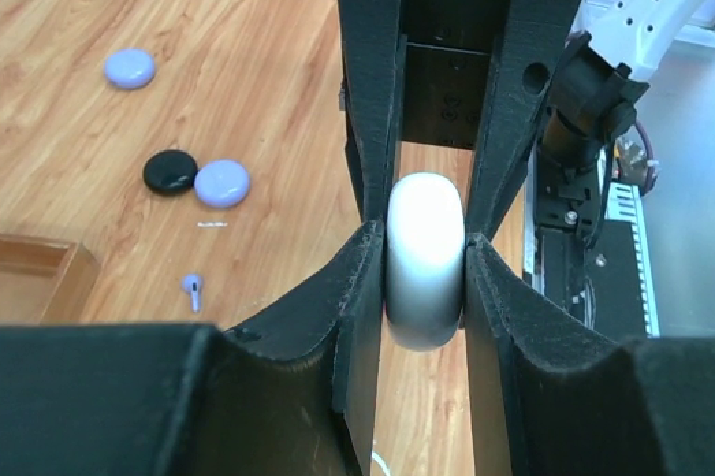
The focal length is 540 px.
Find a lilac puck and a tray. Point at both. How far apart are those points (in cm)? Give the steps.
Lilac puck: at (223, 179), depth: about 50.0 cm
Tray: at (36, 279), depth: about 43.9 cm
Difference in the image plane: about 15.8 cm
Depth difference = 50.0 - 43.9 = 6.1 cm
Distance = sqrt(difference in the image plane^2 + depth difference^2) = sqrt(15.8^2 + 6.1^2) = 16.9 cm
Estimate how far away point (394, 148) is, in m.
0.166
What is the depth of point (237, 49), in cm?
63.1
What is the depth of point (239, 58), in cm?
62.4
